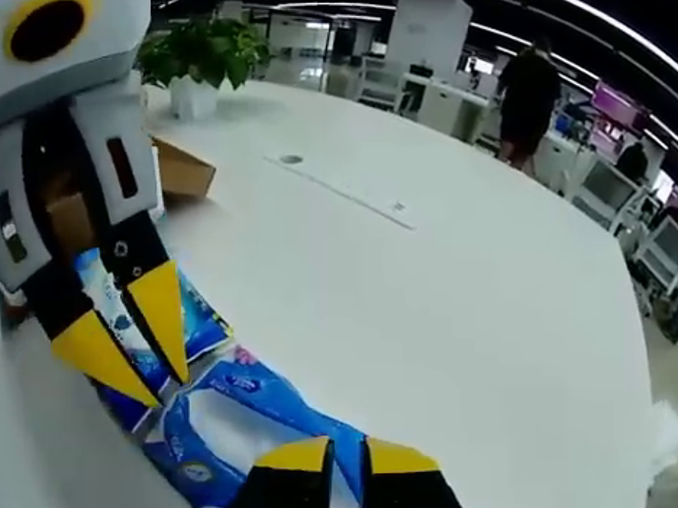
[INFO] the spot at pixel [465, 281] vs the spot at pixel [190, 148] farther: The spot at pixel [190, 148].
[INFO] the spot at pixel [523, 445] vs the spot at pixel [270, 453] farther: The spot at pixel [523, 445].
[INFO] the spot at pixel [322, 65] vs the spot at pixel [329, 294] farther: The spot at pixel [322, 65].
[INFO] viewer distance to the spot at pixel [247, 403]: 0.139m.
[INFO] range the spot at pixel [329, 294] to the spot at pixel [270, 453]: 0.212m.
